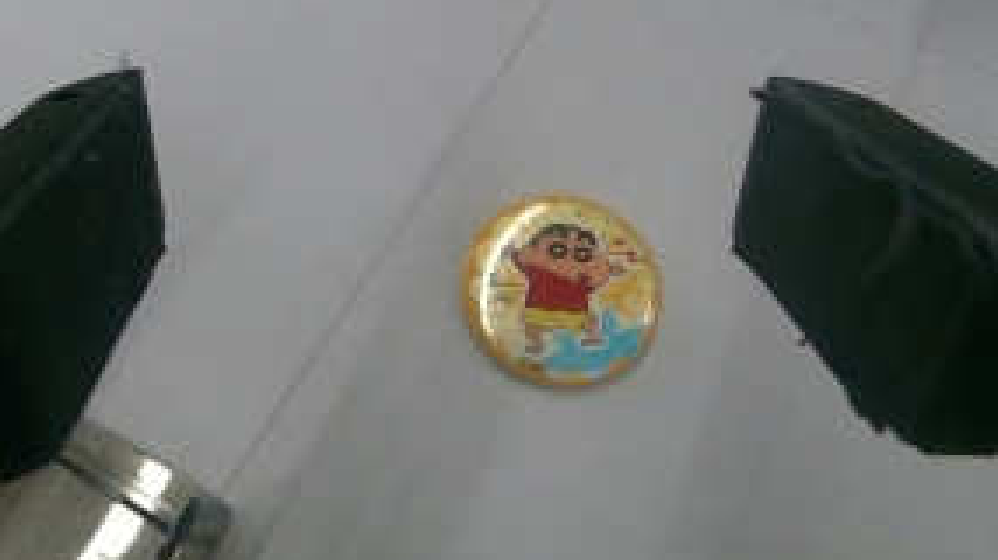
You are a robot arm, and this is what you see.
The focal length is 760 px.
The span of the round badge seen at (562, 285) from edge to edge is 1.7 inches.
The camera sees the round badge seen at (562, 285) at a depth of 6.6 inches.
